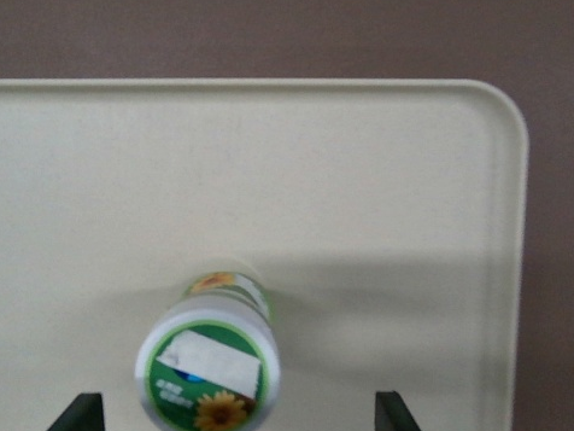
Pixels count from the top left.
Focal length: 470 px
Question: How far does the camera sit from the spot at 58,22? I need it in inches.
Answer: 9.6 in

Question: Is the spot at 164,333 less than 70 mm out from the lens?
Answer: no

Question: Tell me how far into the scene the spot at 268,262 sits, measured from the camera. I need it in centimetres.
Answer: 25.6 cm

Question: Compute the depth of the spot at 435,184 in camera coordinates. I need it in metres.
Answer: 0.259 m

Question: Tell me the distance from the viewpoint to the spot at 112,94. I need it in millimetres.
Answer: 246 mm

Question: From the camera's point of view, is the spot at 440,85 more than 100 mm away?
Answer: yes

